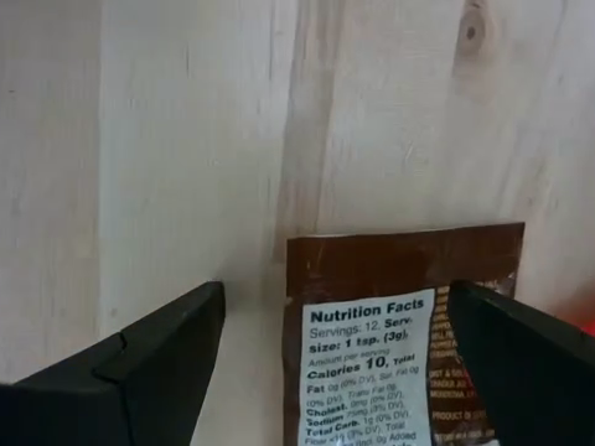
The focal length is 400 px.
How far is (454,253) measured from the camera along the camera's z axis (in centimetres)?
10.7

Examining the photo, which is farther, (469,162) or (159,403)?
(469,162)

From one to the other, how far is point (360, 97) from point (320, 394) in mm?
77

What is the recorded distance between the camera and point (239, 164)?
0.306ft

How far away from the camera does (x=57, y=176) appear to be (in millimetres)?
86

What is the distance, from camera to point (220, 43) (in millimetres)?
86

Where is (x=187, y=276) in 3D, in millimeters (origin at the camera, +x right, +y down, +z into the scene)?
(-26, 13, 97)

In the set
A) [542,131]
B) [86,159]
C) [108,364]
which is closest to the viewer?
[108,364]

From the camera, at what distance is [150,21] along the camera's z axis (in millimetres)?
83

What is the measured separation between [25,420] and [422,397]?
9.8cm

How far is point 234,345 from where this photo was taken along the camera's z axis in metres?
0.10

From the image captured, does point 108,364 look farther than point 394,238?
No

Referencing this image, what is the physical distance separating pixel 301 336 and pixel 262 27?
0.239 feet

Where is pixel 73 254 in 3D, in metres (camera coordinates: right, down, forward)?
(-0.050, 0.007, 0.090)

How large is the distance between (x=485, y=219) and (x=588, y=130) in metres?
0.04

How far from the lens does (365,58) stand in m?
0.09

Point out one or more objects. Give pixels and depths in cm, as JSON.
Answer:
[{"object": "brown packet", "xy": [402, 335], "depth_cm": 10.6}]

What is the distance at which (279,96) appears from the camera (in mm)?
92
